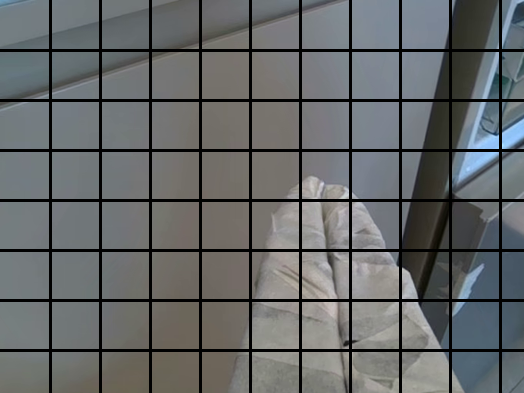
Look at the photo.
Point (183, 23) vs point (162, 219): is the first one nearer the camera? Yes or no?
Yes
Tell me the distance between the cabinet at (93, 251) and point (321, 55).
Around 23.0 cm
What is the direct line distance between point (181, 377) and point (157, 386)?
Around 2.8 cm
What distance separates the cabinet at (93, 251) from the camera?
Around 35.7 cm
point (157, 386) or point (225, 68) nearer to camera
Point (225, 68)
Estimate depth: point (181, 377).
Around 51.6 cm
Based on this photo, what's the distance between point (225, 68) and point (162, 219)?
Around 12.0 cm
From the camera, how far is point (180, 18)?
Around 32.2 cm
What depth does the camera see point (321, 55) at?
Around 40.6 cm
